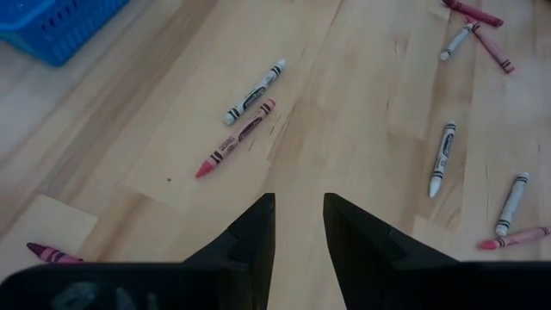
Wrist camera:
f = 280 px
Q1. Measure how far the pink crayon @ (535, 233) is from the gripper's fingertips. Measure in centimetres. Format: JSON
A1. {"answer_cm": 30.3}

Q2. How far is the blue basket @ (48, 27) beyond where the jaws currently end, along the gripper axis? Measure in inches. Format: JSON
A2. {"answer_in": 4.0}

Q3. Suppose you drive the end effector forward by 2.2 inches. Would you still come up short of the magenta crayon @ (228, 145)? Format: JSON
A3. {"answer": true}

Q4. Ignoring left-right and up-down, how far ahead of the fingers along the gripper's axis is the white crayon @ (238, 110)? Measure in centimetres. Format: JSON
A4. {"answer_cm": 13.6}

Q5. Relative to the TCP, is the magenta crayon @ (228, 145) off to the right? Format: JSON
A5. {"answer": false}

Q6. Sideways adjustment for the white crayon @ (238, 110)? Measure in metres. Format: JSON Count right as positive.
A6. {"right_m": -0.044}

